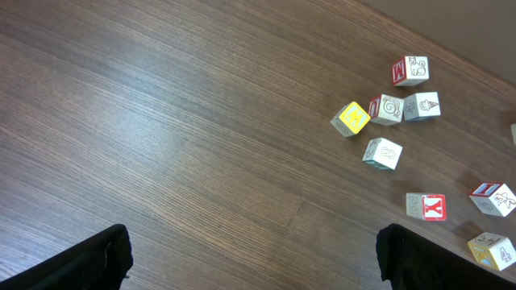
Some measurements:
approach-axis distance from the fingertips to the pale wooden cube seen at 493,197 - 7.4 in.
left/right shift for the pale wooden cube seen at 493,197 - 11.4 in right.
